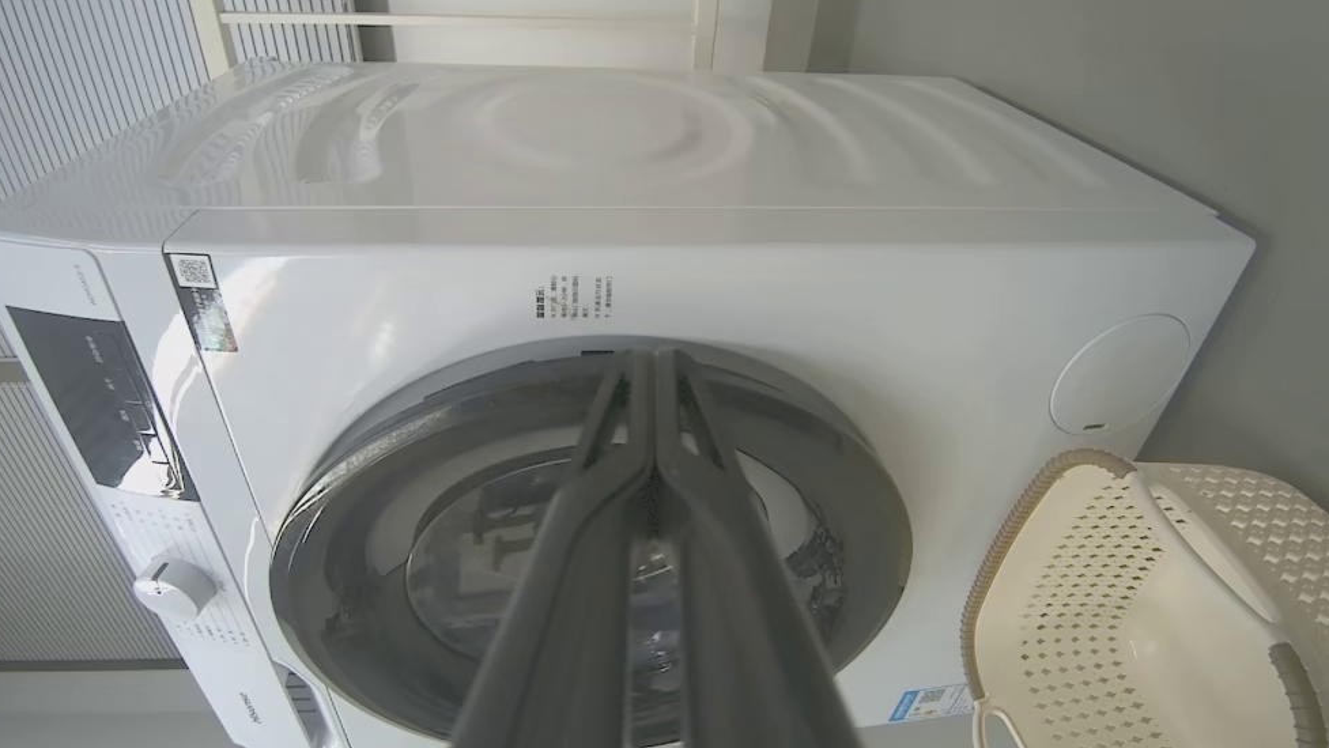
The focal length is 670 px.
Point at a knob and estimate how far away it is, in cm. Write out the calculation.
Pixel: (174, 584)
Edges: (142, 572), (205, 604)
Span in pixels = √((205 − 142)² + (604 − 572)²) = 71 px
Real span ≈ 5.2 cm
Distance from the camera = focal length × real span ÷ span in pixels = 670 × 5.2 ÷ 71 = 49.1 cm
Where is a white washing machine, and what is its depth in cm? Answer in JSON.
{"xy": [325, 289], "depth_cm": 38.0}
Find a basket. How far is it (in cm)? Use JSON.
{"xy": [1189, 622], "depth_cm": 49.2}
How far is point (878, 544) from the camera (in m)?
0.473
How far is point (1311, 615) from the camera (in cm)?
33.4
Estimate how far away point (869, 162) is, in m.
0.523
